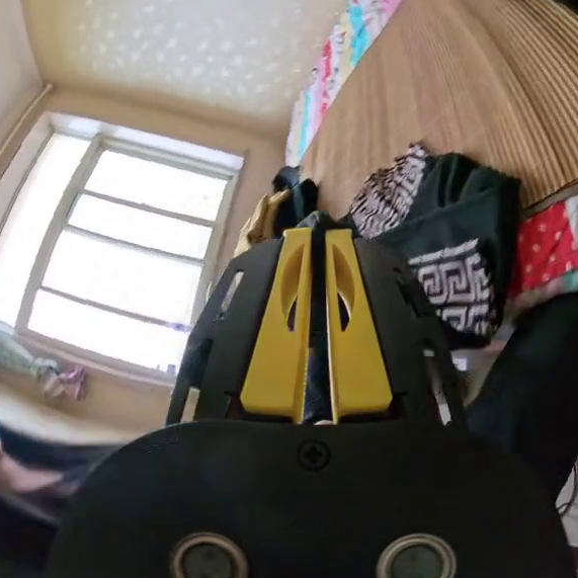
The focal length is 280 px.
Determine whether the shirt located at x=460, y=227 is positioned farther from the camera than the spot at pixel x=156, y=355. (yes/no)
No.

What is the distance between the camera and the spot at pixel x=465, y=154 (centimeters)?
~35.8 centimeters.

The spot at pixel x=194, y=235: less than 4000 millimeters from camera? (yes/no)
Yes.

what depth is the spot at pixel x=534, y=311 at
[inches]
~10.7 inches.

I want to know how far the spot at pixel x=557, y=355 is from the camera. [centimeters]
~21.4 centimeters.

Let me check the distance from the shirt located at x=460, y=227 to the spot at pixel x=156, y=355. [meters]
~2.197 meters.

